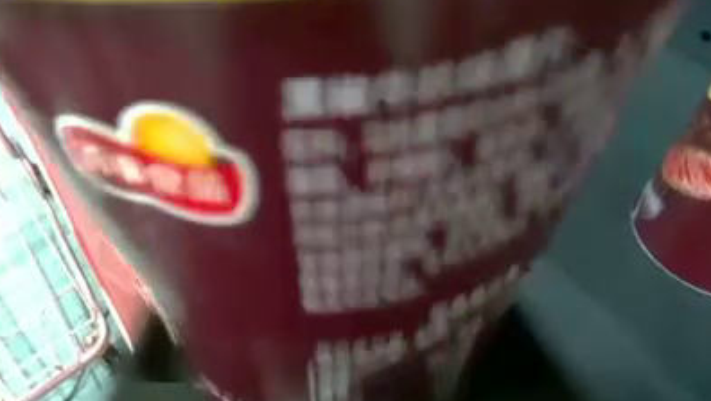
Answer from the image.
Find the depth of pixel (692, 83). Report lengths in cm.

roughly 32.9 cm

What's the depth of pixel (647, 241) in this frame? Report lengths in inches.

roughly 10.3 in

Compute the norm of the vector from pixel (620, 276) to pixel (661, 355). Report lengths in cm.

roughly 3.5 cm

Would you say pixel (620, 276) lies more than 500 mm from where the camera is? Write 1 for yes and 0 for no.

0

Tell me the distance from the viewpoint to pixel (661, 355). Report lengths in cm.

roughly 23.3 cm

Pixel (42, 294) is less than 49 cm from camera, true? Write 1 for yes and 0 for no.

0

